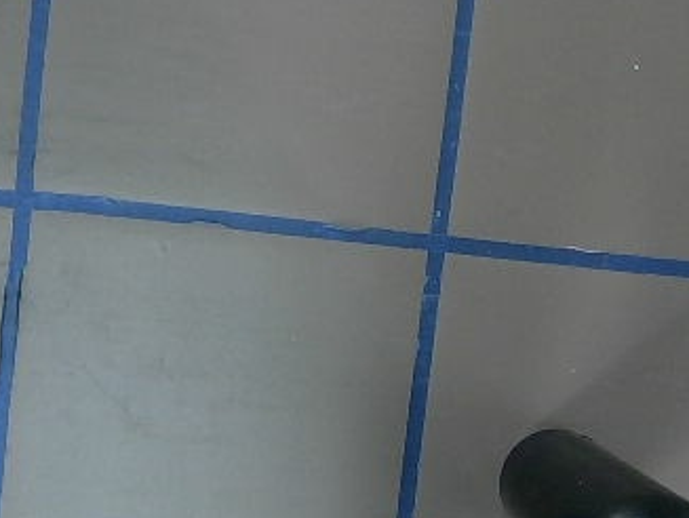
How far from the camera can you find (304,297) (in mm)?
564

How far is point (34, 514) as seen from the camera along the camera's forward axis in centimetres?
55.9

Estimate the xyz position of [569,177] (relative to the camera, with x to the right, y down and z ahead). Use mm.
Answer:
(130, -47, 572)

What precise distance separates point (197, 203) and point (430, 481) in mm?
212

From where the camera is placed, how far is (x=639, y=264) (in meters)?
0.58

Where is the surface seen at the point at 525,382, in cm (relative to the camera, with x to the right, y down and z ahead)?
(10.5, 7.2, 57.8)

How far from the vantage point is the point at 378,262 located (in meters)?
0.57

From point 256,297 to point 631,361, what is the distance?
8.73 inches

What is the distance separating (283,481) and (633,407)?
209mm

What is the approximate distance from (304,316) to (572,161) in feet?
0.59

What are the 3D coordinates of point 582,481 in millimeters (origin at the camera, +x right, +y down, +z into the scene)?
(115, 107, 483)

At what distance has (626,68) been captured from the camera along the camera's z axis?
57.1cm

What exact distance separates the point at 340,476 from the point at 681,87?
30.0 cm

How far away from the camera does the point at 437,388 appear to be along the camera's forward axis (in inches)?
22.60

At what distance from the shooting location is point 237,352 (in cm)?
56.3

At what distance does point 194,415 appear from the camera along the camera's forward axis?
1.848 feet

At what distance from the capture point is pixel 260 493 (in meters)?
0.57

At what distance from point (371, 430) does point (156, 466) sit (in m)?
0.13
